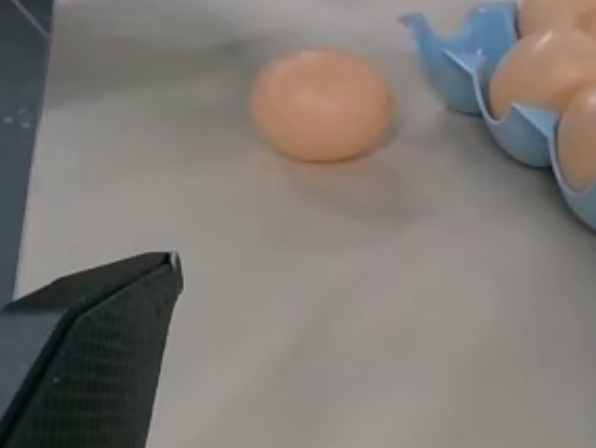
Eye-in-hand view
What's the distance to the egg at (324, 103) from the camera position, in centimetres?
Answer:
28.2 cm or so.
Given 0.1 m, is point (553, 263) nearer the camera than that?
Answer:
No.
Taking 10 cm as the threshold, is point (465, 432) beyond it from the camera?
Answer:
Yes.
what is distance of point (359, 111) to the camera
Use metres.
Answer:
Its depth is about 0.287 m.
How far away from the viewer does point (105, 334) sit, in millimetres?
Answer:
It's about 82 mm away.
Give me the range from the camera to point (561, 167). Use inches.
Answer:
Looks like 10.4 in.
